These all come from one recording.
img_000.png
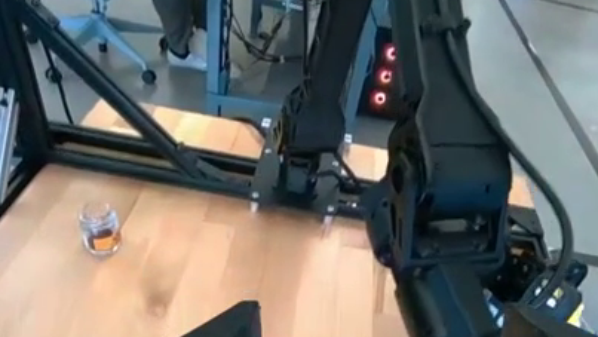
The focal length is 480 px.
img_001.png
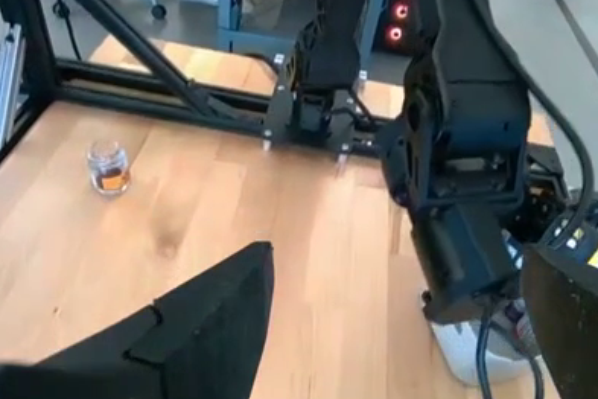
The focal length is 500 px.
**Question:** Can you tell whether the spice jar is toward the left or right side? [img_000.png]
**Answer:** Left.

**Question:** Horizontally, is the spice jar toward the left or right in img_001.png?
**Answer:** Left.

